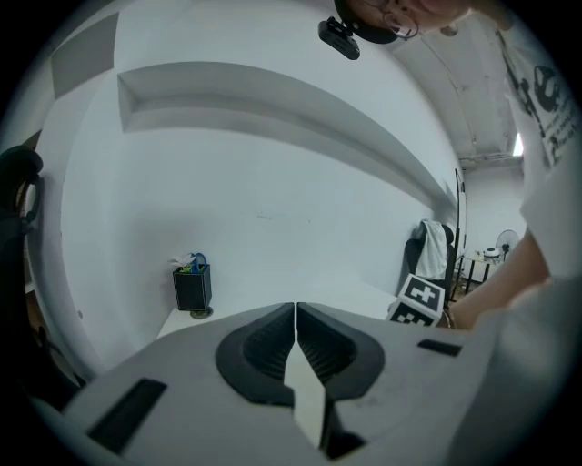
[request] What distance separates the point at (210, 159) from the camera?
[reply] 14.7 in or so.
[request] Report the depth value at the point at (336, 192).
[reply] About 22.0 in.
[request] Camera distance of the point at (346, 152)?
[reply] 22.3 in from the camera.
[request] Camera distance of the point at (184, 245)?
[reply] Close to 14.4 in.
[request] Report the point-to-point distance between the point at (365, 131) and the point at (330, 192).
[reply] They're about 13.7 in apart.
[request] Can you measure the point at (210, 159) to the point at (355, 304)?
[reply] I'd say 29.3 in.
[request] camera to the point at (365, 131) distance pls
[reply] Roughly 19.8 in.
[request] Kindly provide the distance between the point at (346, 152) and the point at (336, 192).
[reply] The distance is about 8.5 in.
